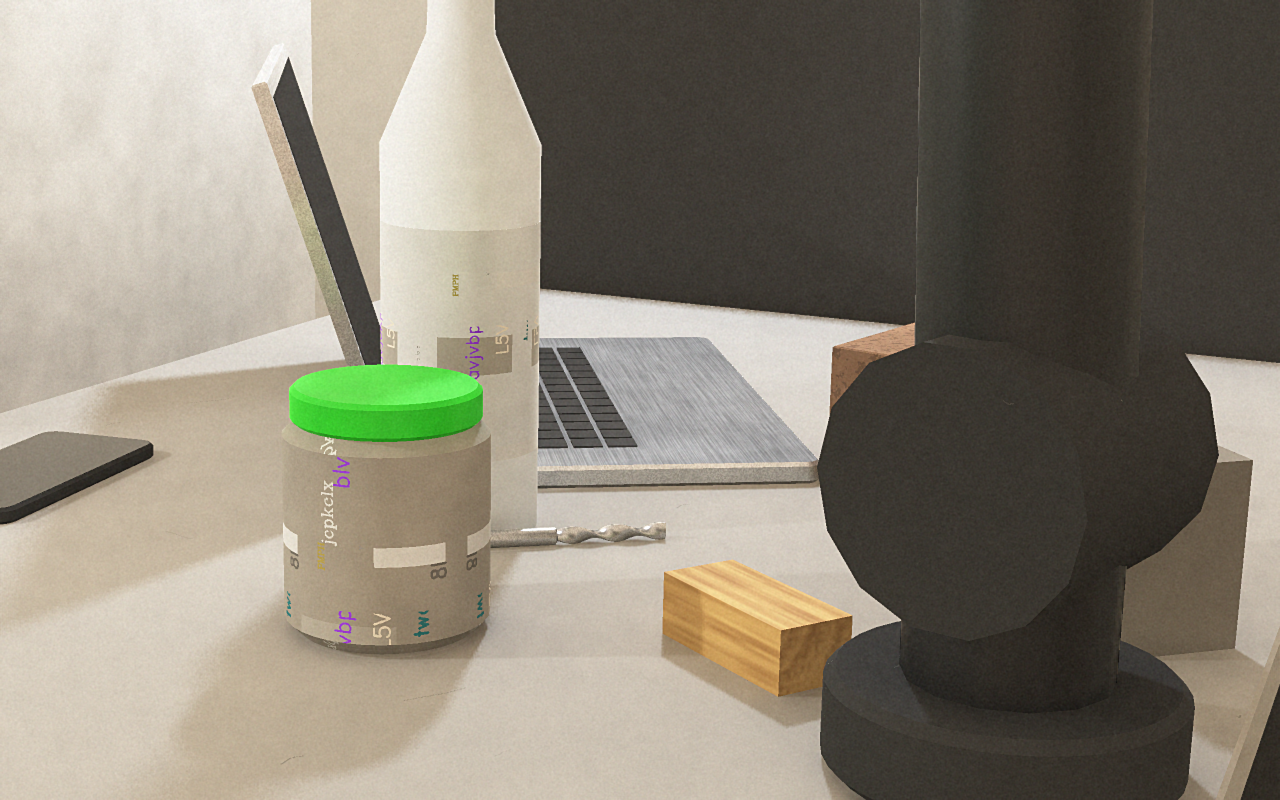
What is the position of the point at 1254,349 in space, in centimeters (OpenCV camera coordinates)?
(43.5, -3.6, 140.4)

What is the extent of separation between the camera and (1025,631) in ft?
2.137

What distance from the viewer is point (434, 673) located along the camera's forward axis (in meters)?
0.776

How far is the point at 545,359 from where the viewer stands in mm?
1291

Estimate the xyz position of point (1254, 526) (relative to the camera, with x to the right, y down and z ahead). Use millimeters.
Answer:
(310, 64, 1001)

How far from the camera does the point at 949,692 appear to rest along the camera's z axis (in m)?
0.666

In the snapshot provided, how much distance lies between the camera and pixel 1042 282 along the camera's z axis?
626mm

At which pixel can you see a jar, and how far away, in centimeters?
(386, 508), 77.5 centimeters

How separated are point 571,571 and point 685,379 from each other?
360 millimetres

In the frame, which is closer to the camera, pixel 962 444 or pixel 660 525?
pixel 962 444

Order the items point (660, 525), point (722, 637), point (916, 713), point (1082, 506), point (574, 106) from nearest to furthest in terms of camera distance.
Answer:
point (1082, 506) → point (916, 713) → point (722, 637) → point (660, 525) → point (574, 106)

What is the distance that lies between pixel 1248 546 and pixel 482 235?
40.2cm

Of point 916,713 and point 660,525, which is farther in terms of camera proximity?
point 660,525

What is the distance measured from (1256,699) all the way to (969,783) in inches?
7.46

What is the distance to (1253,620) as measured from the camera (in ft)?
2.822

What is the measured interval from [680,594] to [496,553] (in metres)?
0.144

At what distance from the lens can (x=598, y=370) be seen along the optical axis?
1.267 m

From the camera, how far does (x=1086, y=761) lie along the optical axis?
2.082ft

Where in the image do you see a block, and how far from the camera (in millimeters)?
(753, 625), 769 millimeters
